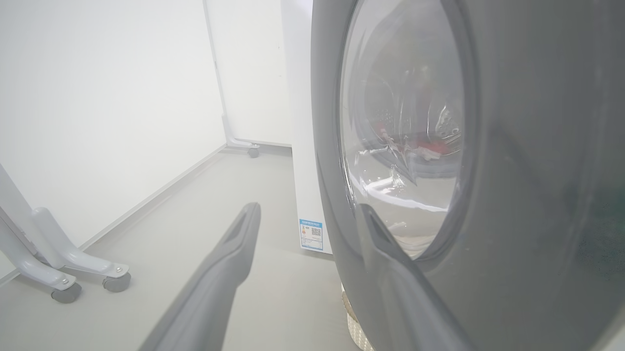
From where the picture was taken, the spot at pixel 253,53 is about one thousand sixty-one millimetres away.
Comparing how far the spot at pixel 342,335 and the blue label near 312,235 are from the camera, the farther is the blue label near 312,235.
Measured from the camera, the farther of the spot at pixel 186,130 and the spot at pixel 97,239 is the spot at pixel 186,130.
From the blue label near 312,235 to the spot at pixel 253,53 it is eight hundred ninety-two millimetres.
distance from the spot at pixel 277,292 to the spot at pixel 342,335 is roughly one hundred eighty-eight millimetres
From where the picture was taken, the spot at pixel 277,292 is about six hundred four millimetres away.
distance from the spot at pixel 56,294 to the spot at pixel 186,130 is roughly seven hundred eleven millimetres
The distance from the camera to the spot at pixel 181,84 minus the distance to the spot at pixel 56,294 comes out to three hundred ninety-three millimetres.
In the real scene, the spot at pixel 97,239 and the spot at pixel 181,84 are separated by six hundred sixty-one millimetres, point to point.
